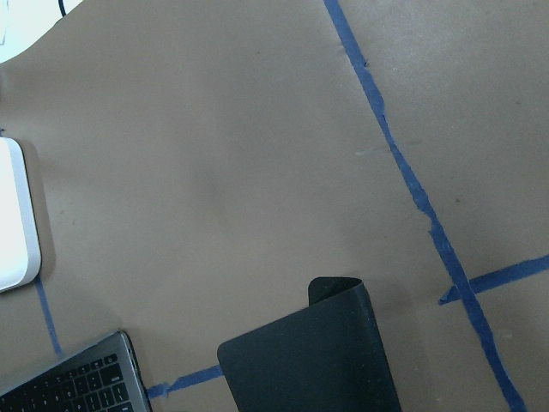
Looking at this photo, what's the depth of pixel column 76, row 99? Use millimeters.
Pixel column 76, row 99 lies at roughly 419 millimeters from the camera.

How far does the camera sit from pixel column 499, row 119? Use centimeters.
Pixel column 499, row 119 is at a depth of 27 centimeters.

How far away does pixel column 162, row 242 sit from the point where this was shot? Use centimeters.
Measured from the camera, pixel column 162, row 242 is 37 centimeters away.

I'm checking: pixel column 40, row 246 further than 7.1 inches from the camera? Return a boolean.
true

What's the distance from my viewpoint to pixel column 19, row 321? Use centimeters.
The camera sees pixel column 19, row 321 at a depth of 45 centimeters.

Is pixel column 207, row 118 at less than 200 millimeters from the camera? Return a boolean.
false

